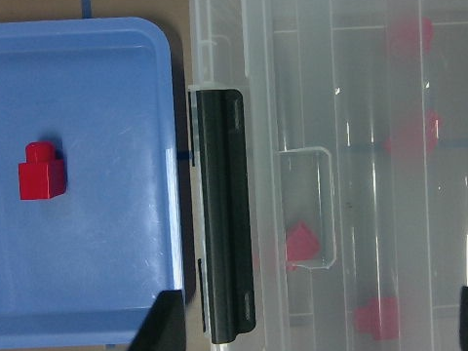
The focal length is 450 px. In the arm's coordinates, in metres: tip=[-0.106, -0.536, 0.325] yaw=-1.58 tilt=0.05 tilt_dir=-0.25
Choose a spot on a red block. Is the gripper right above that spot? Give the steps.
Red block: at (42, 173)
Where the gripper would land: (293, 170)
Error right in the picture ~ -0.251 m
Error up in the picture ~ 0.004 m
Picture right, in the arm's axes = (cos(yaw), sin(yaw)) = (cos(-1.58), sin(-1.58)) = (-0.009, -1.000)
Picture up, in the arm's axes = (-sin(yaw), cos(yaw)) = (1.000, -0.009)
Move = error right * picture right + error up * picture up = -0.251 * (-0.009, -1.000) + 0.004 * (1.000, -0.009) = (0.006, 0.251) m
New position = tip + move = (-0.106, -0.536) + (0.006, 0.251) = (-0.100, -0.285) m
Length of the move = sqrt(0.006**2 + 0.251**2) = 0.251 m
Lined up (within 0.02 m)? 0.251 >= 0.02, so no
